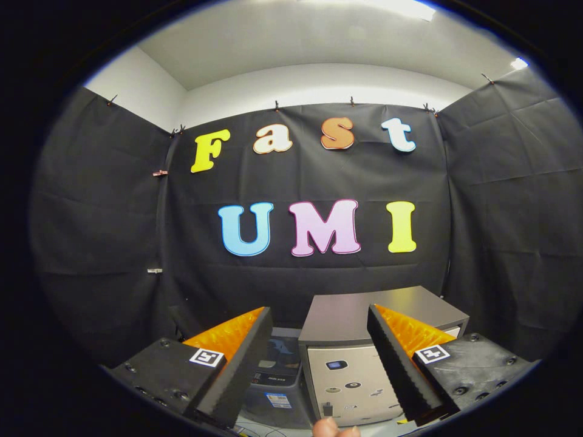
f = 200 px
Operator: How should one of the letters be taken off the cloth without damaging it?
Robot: Hold its edges and ease it off gently
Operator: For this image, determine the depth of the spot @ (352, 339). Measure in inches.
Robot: 12.4 in.
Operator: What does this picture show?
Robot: A fisheye view past two gripper jaws of a grey cabinet and a dark boxy object in front of cloth-covered walls, with colourful letters spelling "Fast UMI".
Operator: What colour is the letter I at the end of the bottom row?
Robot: Yellow
